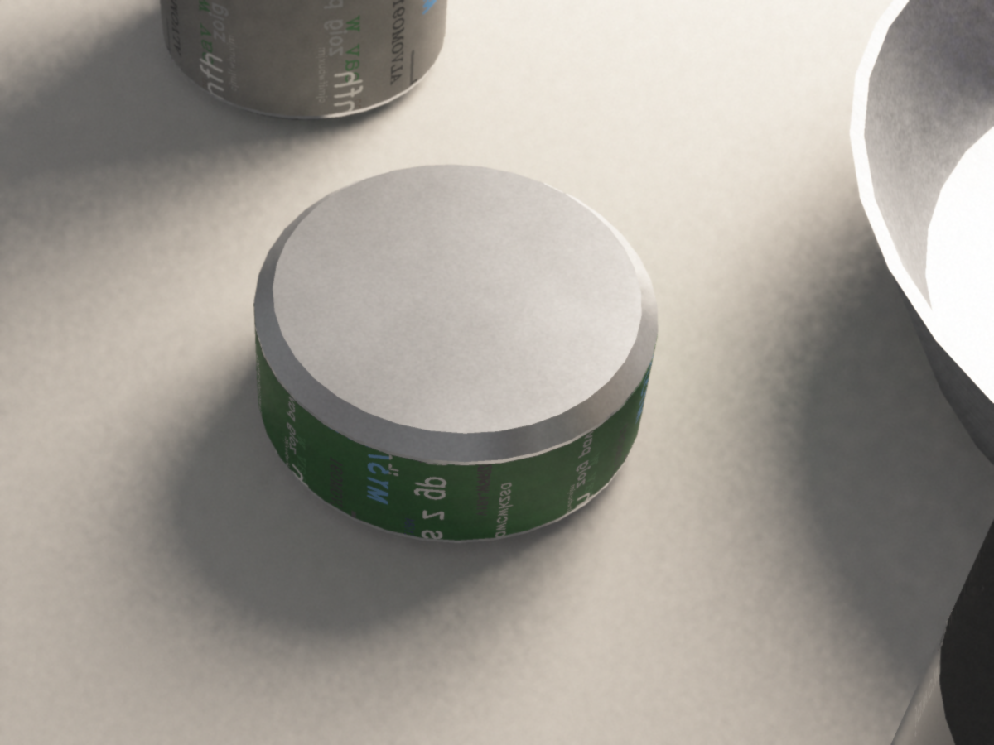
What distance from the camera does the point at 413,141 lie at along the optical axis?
46.8cm

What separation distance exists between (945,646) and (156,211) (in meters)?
0.261

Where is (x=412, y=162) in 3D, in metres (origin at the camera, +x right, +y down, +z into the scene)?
(-0.021, -0.052, 0.463)

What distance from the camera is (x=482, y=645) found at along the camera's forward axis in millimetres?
372

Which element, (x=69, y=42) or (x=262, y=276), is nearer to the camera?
(x=262, y=276)

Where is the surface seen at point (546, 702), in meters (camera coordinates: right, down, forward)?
(0.010, 0.065, 0.364)

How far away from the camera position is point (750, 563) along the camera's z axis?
0.389m

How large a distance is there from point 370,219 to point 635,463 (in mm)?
78

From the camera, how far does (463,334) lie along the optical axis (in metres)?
0.379

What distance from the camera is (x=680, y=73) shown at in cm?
49.3

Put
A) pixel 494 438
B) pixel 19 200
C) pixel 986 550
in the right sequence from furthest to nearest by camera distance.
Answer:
pixel 19 200 > pixel 494 438 > pixel 986 550

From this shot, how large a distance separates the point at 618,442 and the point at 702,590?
0.115 feet

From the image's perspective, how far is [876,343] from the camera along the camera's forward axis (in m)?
0.433

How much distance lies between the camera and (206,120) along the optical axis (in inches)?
18.43

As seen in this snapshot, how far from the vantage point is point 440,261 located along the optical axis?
1.286ft

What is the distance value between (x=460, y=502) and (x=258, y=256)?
0.322 feet

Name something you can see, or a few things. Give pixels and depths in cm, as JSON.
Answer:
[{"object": "can", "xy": [453, 352], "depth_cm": 37.6}]

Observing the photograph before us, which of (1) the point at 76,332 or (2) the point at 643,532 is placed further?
(1) the point at 76,332
